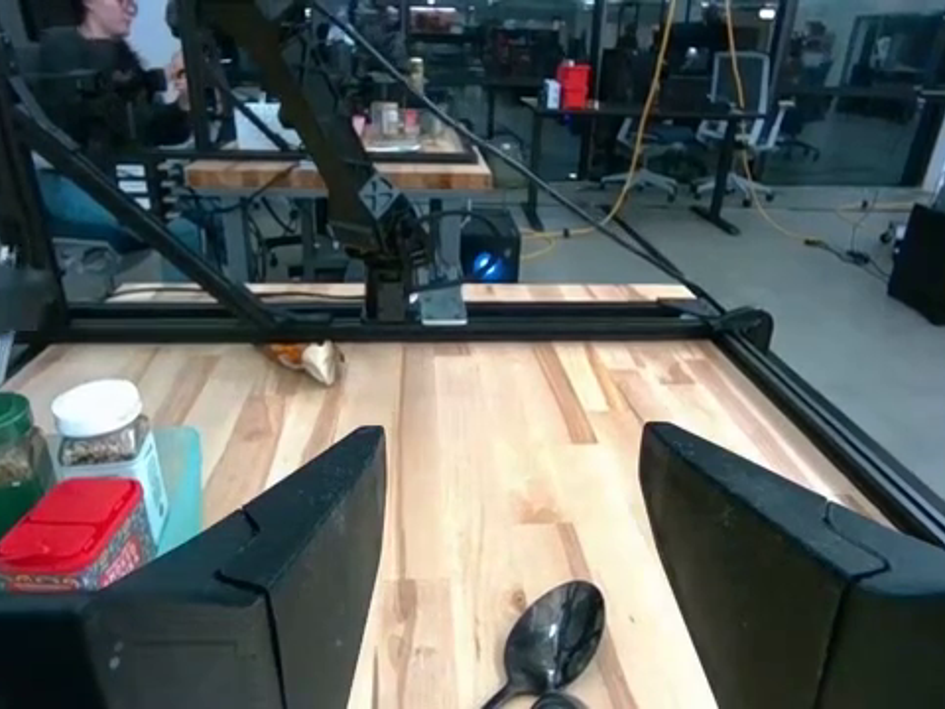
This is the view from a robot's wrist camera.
Does the red-lidded box at x=79, y=542 appear somewhere other than right of the photo's centre?
yes
Is the pixel column number of the red-lidded box at x=79, y=542 higher than that of the image's centre column?
no
Which side of the green-lidded jar is its far side from the gripper, right or left, as the camera sees it?
left
